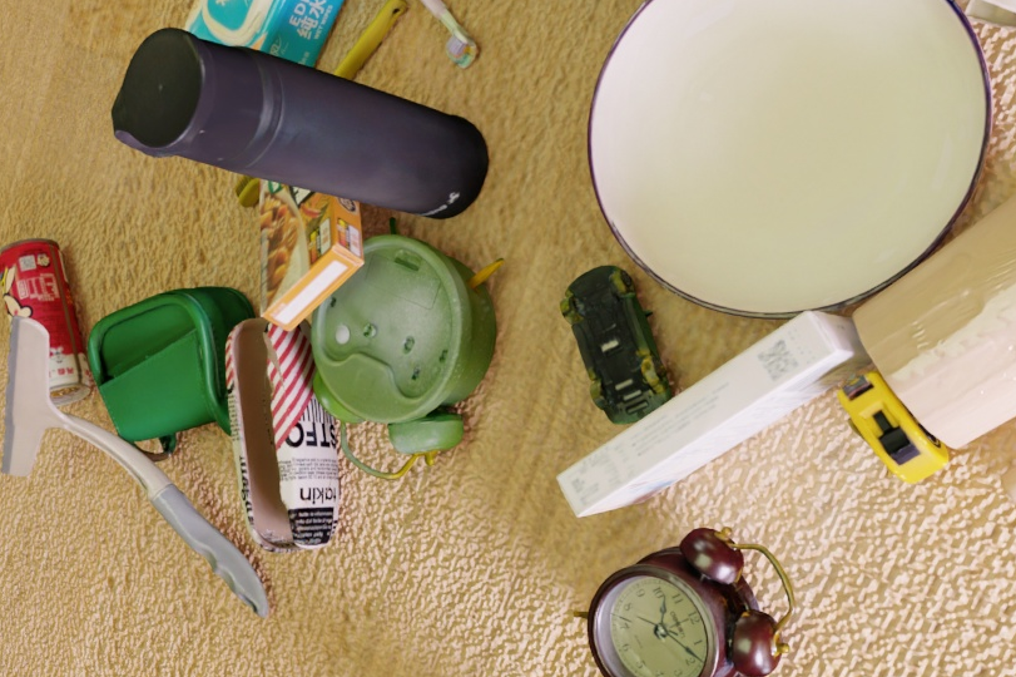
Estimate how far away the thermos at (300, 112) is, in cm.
65.7
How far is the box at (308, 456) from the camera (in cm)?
78.7
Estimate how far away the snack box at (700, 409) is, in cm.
58.8
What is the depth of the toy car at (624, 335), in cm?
64.9
